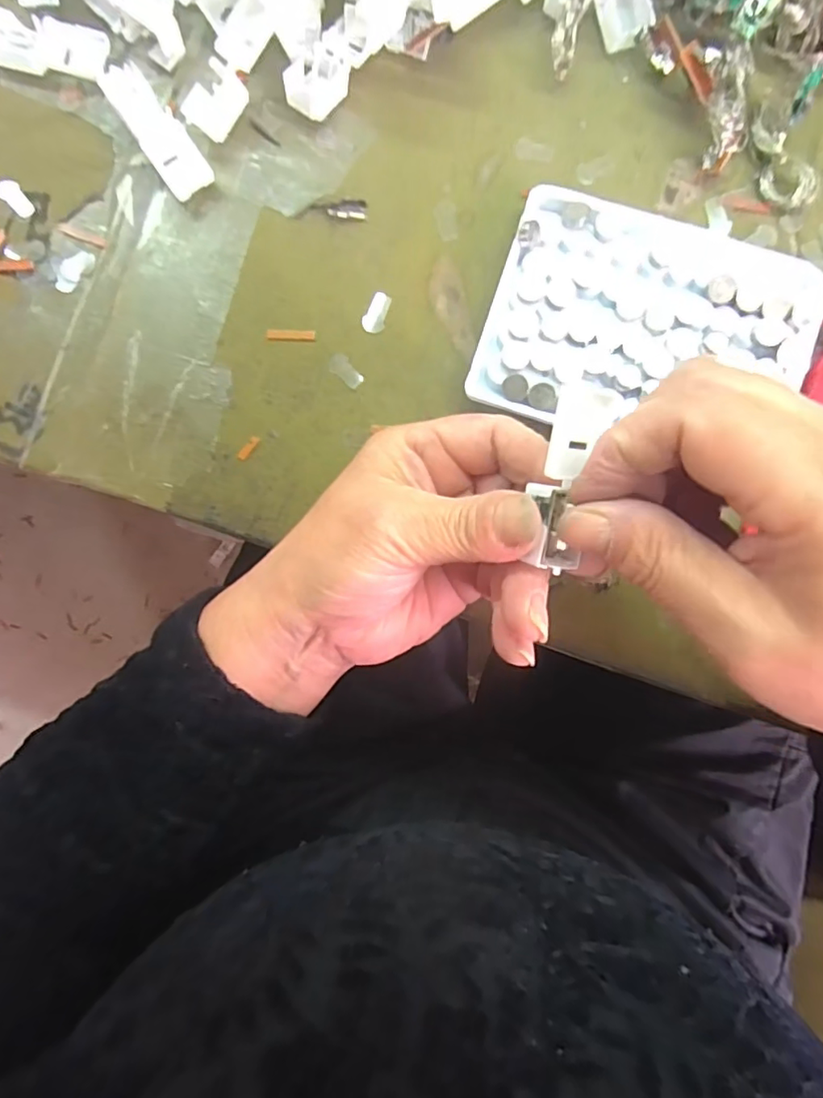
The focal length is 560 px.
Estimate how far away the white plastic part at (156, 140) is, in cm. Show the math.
Edge pixels: (110, 64), (200, 191)
Actual span ≈ 6.8 cm
Span in pixels = √((200 − 110)² + (191 − 64)²) = 156 px
Depth = focal length × actual span / span in pixels = 560 × 6.8 / 156 = 24.4 cm
